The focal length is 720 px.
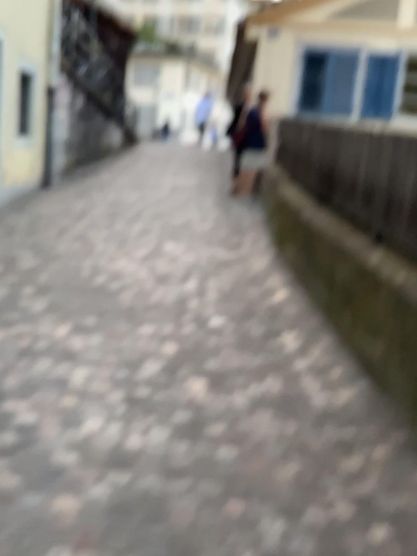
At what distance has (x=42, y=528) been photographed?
2264mm

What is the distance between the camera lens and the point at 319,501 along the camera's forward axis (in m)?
2.65

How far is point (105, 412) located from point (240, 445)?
632mm

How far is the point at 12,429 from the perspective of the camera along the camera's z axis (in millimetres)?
2912

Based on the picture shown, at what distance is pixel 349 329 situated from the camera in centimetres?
425

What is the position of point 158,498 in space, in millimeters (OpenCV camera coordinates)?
(-181, 791, 2542)

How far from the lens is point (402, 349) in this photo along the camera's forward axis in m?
3.36

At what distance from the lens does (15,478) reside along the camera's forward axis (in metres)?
2.54

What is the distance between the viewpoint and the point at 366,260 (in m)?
3.90

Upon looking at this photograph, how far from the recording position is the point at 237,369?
3940mm

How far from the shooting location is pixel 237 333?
15.0 feet

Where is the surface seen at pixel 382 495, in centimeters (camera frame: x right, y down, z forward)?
(65, 82, 270)

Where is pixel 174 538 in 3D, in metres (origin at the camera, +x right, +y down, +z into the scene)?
(-0.11, 0.85, 2.32)
